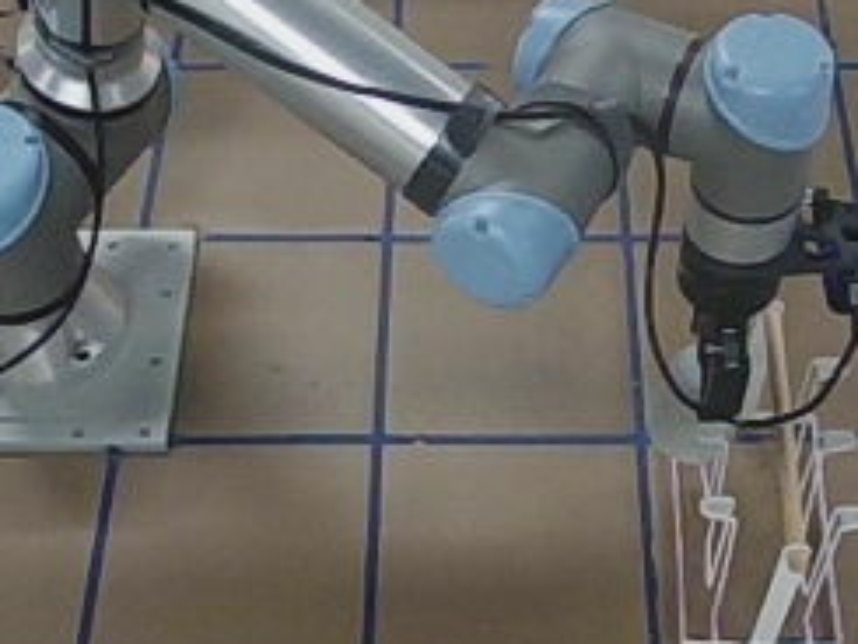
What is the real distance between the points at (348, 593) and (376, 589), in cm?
2.4
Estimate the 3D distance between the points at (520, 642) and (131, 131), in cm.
54.6
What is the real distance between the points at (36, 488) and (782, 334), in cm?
66.5
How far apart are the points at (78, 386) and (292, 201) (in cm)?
29.8
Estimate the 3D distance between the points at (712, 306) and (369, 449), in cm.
39.3
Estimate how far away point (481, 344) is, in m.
1.231
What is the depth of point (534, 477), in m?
1.164
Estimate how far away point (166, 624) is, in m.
1.095
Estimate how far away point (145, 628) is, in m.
1.092
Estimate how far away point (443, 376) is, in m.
1.220
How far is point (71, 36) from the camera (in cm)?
99.9
